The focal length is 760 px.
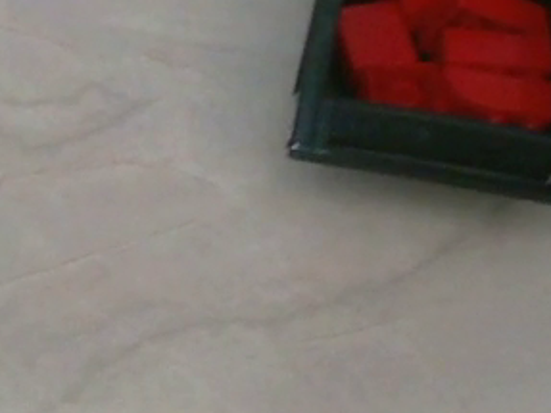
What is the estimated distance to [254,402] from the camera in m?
0.290

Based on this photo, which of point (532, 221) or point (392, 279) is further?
point (532, 221)

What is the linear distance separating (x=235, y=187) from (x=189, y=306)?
0.200ft

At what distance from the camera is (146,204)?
12.93 inches

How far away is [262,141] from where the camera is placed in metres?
0.353

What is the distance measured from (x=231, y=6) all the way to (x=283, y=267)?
0.493 ft

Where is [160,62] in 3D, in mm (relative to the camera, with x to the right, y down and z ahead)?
(-57, -71, 370)

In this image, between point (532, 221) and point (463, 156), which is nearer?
point (463, 156)

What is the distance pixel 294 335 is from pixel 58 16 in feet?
0.667

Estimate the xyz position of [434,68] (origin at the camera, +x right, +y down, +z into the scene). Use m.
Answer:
(0.069, -0.061, 0.349)

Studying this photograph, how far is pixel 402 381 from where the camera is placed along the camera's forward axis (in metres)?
0.303

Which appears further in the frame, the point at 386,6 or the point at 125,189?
the point at 386,6

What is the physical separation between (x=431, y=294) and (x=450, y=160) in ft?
0.184

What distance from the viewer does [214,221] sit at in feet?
1.077

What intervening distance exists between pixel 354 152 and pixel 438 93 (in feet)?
0.193

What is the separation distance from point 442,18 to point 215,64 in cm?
10.9

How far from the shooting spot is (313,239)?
33.0 cm

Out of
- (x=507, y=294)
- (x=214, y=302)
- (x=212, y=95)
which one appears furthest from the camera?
(x=212, y=95)

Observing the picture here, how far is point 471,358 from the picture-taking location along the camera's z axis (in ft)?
1.024

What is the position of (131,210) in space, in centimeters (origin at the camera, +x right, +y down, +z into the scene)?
(-6.3, 0.2, 32.6)

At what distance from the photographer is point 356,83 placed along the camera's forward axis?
356mm

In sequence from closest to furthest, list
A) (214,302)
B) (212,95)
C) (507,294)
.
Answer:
(214,302), (507,294), (212,95)

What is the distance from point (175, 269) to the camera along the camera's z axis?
31.4cm
